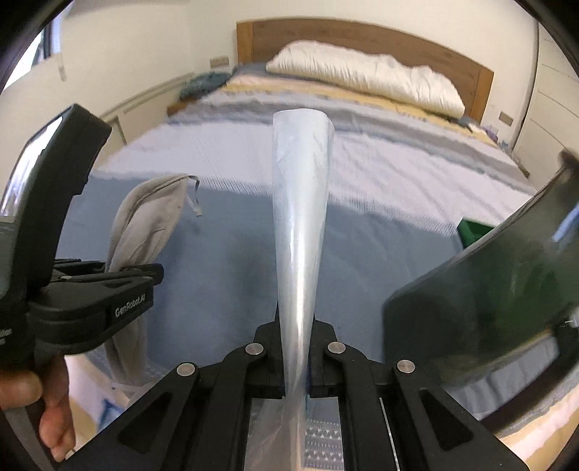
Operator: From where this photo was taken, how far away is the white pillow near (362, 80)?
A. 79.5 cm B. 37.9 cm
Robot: A
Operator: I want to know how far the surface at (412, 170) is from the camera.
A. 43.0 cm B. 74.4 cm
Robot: A
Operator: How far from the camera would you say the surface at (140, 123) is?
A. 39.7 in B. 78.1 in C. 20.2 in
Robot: A
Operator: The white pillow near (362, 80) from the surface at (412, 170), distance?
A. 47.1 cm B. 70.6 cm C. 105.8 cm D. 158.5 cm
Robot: B
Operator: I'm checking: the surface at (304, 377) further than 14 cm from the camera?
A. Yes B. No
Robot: B
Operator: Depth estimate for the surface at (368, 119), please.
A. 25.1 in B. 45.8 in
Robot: A
